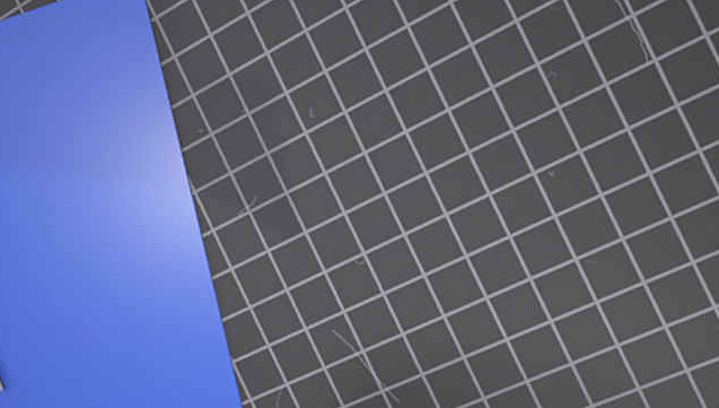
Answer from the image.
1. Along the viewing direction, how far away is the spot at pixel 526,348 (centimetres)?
20.5cm
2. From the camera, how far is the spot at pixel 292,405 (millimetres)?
220mm
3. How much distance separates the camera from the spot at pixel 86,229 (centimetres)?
23.2cm
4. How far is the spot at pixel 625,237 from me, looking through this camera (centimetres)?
19.8cm
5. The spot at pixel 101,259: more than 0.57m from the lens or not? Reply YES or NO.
NO
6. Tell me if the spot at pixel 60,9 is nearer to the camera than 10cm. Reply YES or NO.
NO
